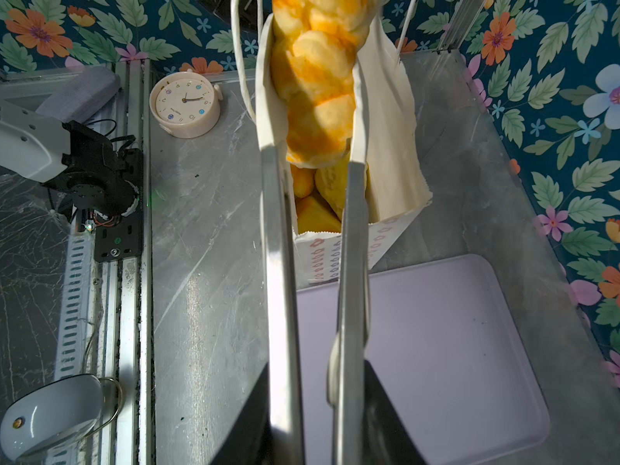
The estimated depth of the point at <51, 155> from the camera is 31.2 cm.
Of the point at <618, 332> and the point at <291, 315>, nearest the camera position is the point at <291, 315>.
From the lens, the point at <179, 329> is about 42.6 cm away.
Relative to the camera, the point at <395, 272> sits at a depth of 45.6 cm.
